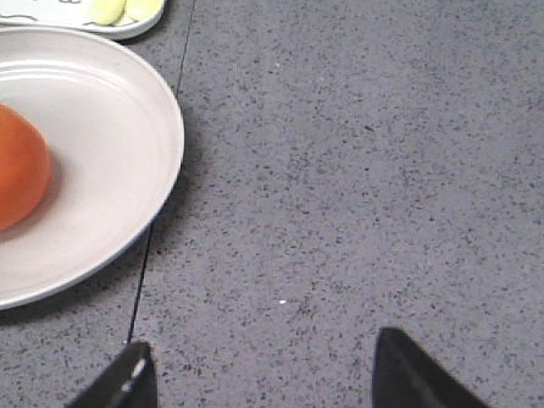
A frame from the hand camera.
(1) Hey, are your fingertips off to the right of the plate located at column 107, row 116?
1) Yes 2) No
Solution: 1
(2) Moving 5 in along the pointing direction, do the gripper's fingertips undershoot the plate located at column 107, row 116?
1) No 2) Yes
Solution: 2
